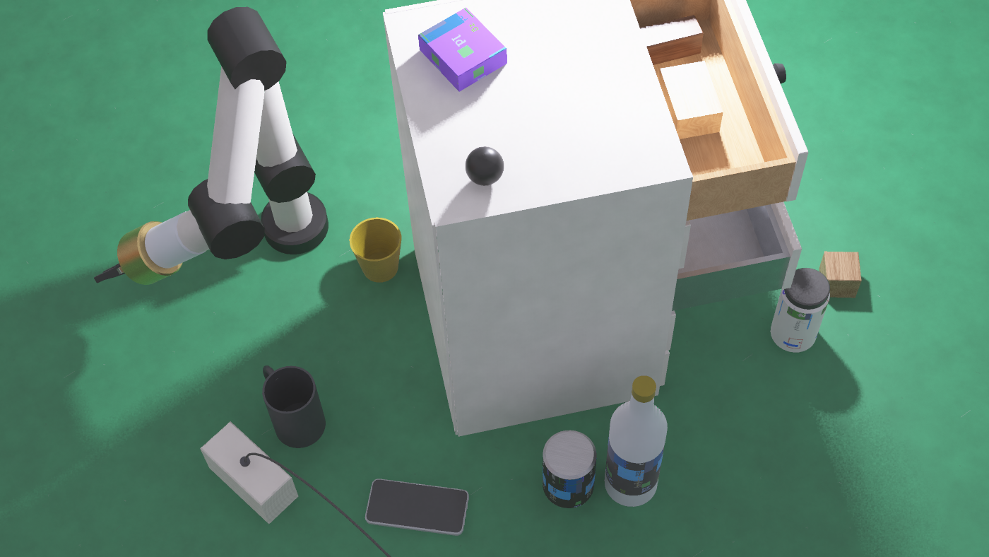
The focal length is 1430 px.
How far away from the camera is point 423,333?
220.1 centimetres

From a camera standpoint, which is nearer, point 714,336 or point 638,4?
point 638,4

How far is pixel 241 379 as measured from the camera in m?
2.168

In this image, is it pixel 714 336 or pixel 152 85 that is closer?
pixel 714 336

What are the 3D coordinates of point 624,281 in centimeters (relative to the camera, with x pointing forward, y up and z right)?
(183.1, -0.4, 16.6)

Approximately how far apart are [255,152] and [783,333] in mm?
816

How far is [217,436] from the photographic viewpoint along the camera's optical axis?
2.040m

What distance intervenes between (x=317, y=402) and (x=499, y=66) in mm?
588

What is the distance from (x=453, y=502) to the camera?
2046mm

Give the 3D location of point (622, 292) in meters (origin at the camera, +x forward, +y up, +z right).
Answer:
(1.852, -0.018, 0.165)

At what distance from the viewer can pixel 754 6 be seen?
2531 millimetres

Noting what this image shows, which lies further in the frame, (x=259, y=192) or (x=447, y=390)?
(x=259, y=192)

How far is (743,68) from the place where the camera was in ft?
5.948

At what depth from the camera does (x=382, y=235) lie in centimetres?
224.3

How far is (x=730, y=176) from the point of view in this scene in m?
1.699

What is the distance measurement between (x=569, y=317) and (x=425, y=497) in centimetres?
37.1

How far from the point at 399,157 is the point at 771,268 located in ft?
2.392
